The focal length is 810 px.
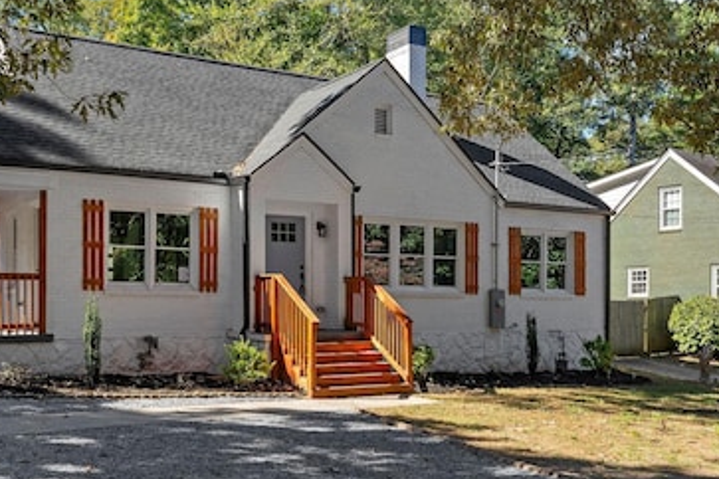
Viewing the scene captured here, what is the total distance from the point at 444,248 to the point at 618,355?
9829 mm

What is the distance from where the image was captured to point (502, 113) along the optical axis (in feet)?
43.9

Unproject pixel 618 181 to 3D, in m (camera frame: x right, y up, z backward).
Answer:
(9.35, 2.08, -30.46)

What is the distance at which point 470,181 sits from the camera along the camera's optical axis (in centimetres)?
1743

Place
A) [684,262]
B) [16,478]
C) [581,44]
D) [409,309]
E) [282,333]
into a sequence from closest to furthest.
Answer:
[16,478]
[581,44]
[282,333]
[409,309]
[684,262]

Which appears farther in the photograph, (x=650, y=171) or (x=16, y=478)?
(x=650, y=171)

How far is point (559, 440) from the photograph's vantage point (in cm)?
986

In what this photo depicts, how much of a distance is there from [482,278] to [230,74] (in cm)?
716

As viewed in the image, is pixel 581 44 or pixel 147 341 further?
pixel 147 341

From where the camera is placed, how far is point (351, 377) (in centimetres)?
1291

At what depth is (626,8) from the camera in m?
10.9

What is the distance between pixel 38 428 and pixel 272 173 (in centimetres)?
693

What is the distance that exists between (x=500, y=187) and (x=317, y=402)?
825 cm

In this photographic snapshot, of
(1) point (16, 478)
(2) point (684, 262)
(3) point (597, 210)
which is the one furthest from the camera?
(2) point (684, 262)

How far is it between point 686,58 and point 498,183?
6994mm

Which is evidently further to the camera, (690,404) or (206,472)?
(690,404)

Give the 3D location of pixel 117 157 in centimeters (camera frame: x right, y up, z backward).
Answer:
(-416, 141, -1364)

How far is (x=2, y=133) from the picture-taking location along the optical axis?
12.9 m

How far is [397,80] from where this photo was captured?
16.6 meters

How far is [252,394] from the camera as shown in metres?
12.2

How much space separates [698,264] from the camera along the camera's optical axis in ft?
87.4

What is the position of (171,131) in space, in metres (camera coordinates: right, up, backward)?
(-3.56, 2.04, -15.11)

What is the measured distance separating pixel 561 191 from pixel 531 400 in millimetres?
7250
